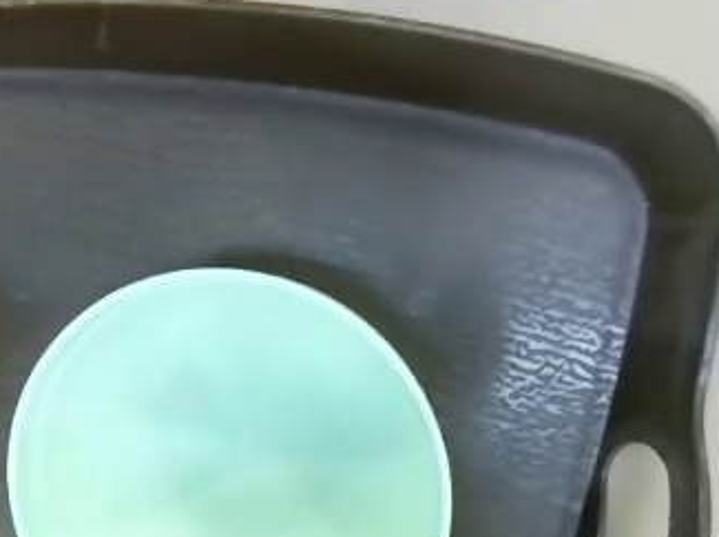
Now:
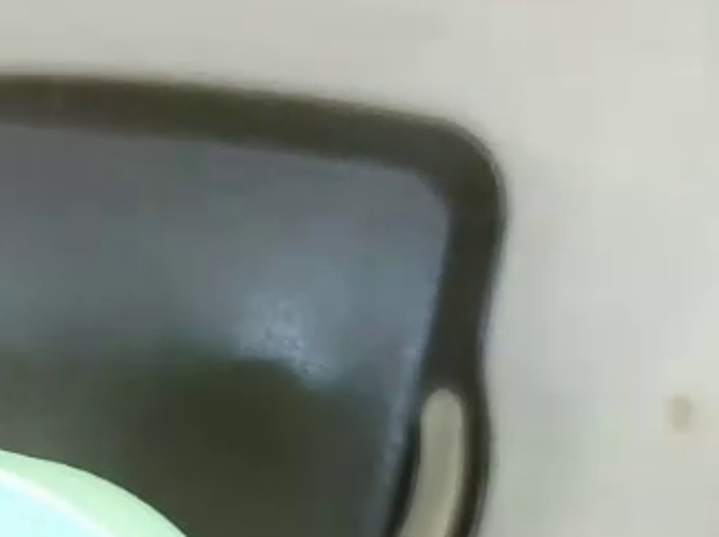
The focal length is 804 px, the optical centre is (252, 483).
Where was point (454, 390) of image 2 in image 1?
[657, 446]
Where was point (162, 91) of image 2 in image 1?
[261, 21]
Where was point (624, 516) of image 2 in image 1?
out of view
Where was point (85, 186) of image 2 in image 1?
[146, 153]
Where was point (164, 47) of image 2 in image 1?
out of view
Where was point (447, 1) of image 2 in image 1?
out of view
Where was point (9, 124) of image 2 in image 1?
[38, 68]
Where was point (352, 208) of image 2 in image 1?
[524, 193]
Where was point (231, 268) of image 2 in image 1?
[356, 270]
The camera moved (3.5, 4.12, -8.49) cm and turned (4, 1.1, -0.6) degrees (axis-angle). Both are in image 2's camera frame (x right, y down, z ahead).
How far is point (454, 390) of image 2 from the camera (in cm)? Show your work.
Same point in image 1: (657, 446)
Lens distortion: too large to triangulate
Depth ≈ 29.9 cm
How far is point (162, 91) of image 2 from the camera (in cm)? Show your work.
Same point in image 1: (261, 21)
Lens distortion: too large to triangulate
Depth ≈ 28.9 cm
